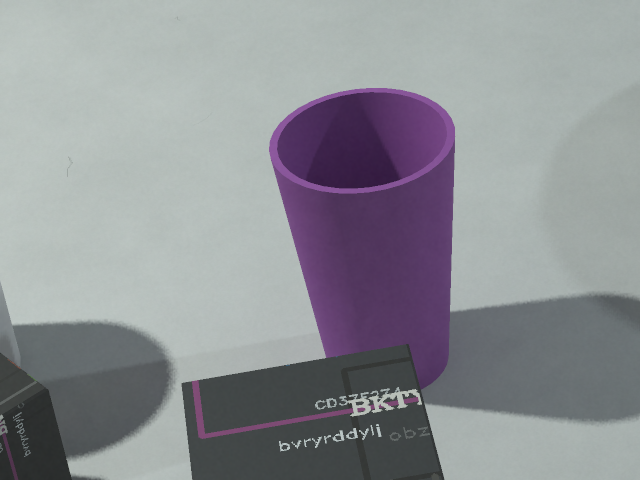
The camera is separated from the cup at column 377, row 231 by 0.70m.
The surface at column 438, row 410 appears at a camera distance of 0.75m.
Comparing the surface at column 373, row 401 with the surface at column 363, row 201, the nearer to the camera is the surface at column 373, row 401.
Of the surface at column 361, row 58 and the surface at column 482, row 248, nearest the camera position is the surface at column 482, row 248.
